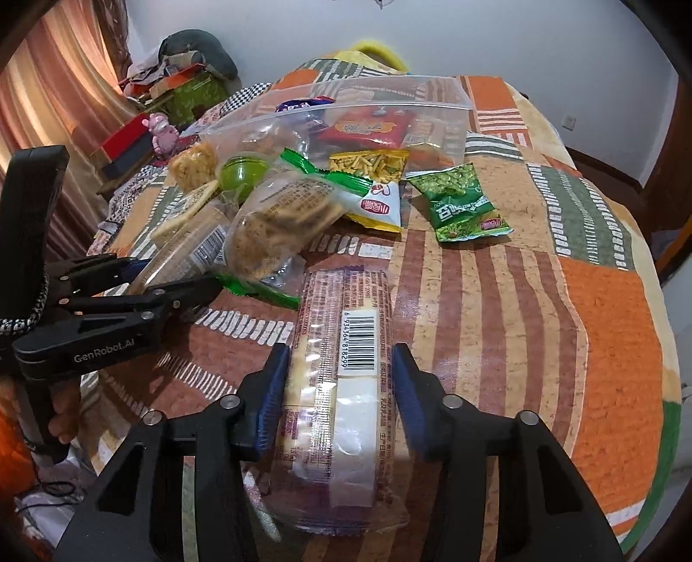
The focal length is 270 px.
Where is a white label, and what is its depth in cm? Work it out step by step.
Pixel: (359, 348)
Opposite edges: (339, 342), (378, 342)
Span in pixels = 378 - 339 = 39 px
Physical span: about 1.6 cm
Distance from the camera = focal length * physical span / span in pixels = 270 * 1.6 / 39 = 11.1 cm
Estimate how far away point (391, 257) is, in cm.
15.8
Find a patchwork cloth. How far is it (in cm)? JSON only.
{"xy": [549, 319], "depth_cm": 11.2}
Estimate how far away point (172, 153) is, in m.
0.833
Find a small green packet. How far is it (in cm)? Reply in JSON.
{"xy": [462, 213], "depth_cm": 15.9}
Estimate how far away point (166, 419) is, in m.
0.063
